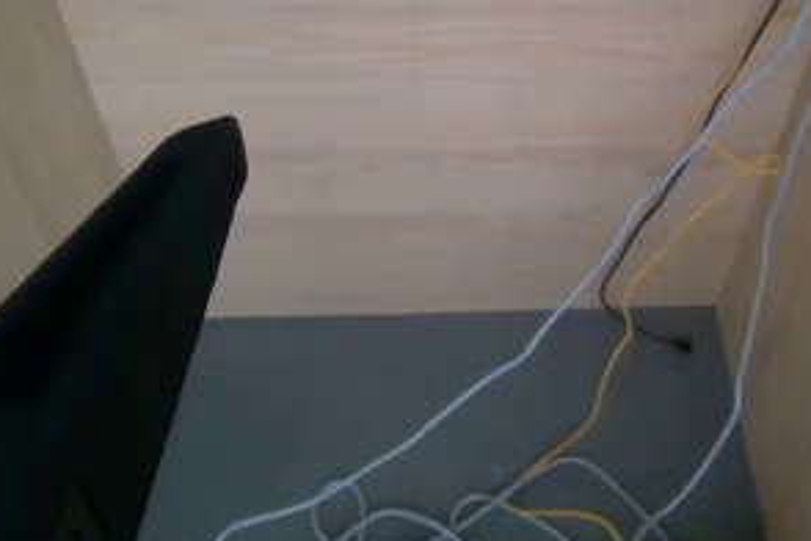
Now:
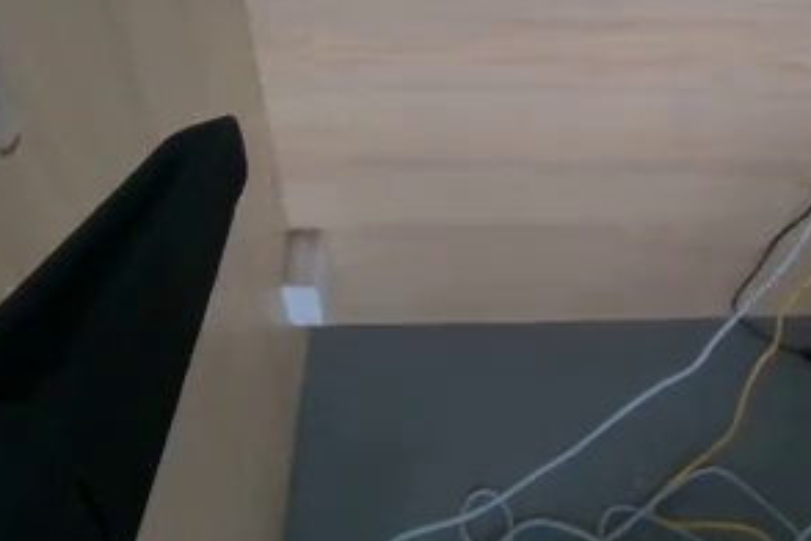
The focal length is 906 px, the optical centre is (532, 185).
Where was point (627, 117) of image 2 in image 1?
[454, 104]
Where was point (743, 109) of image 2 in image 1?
[571, 95]
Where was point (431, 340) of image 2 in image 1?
[300, 330]
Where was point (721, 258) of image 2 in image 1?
[583, 247]
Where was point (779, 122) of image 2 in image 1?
[611, 108]
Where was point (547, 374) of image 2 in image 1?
[413, 363]
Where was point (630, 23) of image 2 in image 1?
[436, 9]
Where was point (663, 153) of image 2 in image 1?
[499, 140]
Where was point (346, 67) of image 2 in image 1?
[161, 56]
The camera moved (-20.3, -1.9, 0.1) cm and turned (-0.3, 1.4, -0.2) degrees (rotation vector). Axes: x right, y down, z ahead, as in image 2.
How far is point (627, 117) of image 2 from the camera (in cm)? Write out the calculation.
Same point in image 1: (454, 104)
Lens distortion: small
With the camera's turn undone = (454, 104) rotated by (0.3, -1.4, 0.2) degrees = (432, 99)
Shift in x = 432 - 627 = -195 px
Pixels from centre = 432 - 532 = -100 px
Depth = (focal length * move right - pixels from centre * move ahead) / shift = (906 * (-20.3) - (-100) * 0.1) / (-195) = (-18391.8 - (-10)) / (-195) = -18381.8 / (-195) = 94.3 cm
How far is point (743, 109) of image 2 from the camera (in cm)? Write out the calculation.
Same point in image 1: (571, 95)
Lens distortion: small
With the camera's turn undone = (571, 95) rotated by (0.3, -1.4, 0.2) degrees = (549, 90)
Shift in x = 549 - 743 = -194 px
Pixels from centre = 549 - 532 = 17 px
Depth = (focal length * move right - pixels from centre * move ahead) / shift = (906 * (-20.3) - 17 * 0.1) / (-194) = (-18391.8 - 1.7) / (-194) = -18393.5 / (-194) = 94.8 cm
